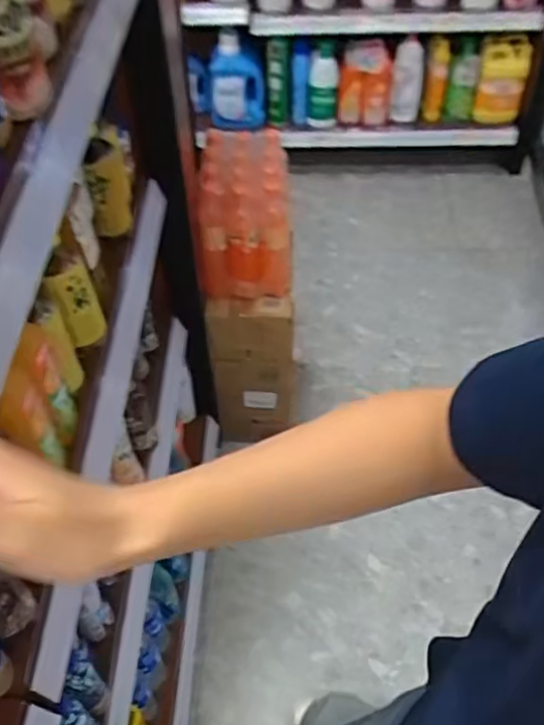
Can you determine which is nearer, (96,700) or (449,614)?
(96,700)

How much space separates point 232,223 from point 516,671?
1309mm

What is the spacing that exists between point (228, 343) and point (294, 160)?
1372 mm

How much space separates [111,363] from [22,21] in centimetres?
70.5

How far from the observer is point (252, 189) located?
1.510 metres

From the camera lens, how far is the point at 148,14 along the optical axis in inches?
47.58

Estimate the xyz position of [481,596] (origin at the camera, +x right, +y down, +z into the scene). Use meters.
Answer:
(0.528, 0.595, 1.586)

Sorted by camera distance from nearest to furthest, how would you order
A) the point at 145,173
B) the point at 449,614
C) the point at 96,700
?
the point at 96,700 < the point at 145,173 < the point at 449,614

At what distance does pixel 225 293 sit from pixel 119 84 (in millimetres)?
528

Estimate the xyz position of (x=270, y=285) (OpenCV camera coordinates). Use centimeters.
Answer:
(-0.2, -15.1, 162.2)

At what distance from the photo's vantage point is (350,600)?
1540 mm

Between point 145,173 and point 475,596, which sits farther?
point 475,596

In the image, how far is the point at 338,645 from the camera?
145.6 cm

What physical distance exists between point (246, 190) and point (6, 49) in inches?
32.94

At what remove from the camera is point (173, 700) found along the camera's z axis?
1.202m

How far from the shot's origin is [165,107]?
132.7 centimetres

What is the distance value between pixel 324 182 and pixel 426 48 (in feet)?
1.772

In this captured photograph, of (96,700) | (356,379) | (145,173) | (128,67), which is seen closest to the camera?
(96,700)

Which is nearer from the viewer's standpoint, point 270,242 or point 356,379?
point 270,242

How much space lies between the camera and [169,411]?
5.130ft

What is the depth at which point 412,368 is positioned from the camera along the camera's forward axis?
2.194 meters

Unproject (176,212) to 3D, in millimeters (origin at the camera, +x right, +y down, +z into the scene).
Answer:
(-188, -268, 1428)

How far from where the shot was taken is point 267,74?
8.971 ft
